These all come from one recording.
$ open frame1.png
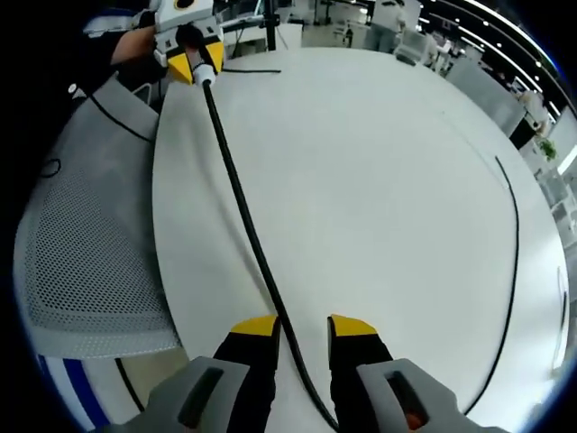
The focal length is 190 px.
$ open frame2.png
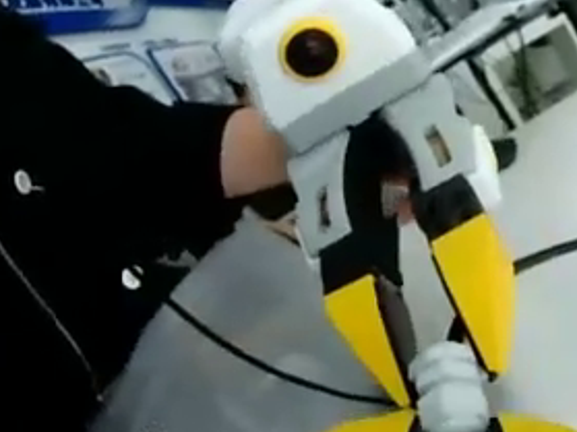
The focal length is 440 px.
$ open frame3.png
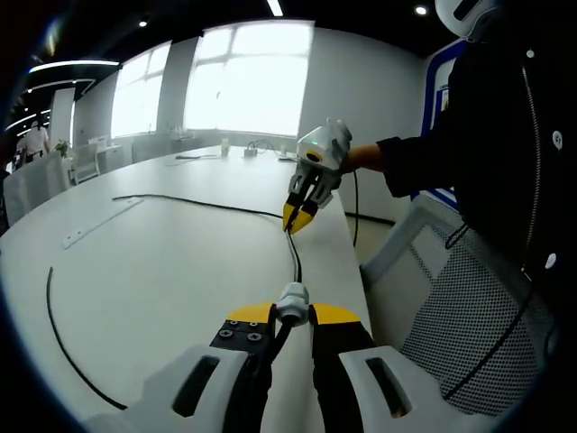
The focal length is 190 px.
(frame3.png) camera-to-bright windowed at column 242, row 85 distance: 205.2 centimetres
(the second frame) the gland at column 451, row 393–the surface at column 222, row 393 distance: 18.8 centimetres
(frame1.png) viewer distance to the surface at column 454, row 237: 17.5 centimetres
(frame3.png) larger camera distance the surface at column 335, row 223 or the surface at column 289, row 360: the surface at column 335, row 223
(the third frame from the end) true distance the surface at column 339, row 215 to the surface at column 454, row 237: 15.4 centimetres
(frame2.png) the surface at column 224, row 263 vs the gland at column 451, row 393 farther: the surface at column 224, row 263
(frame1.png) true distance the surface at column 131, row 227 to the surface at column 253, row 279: 16.5 centimetres
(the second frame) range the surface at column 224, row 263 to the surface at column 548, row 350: 24.4 centimetres
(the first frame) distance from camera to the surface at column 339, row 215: 18.5 centimetres
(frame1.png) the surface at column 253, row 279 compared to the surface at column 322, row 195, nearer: the surface at column 253, row 279
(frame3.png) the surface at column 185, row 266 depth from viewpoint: 26.0 centimetres
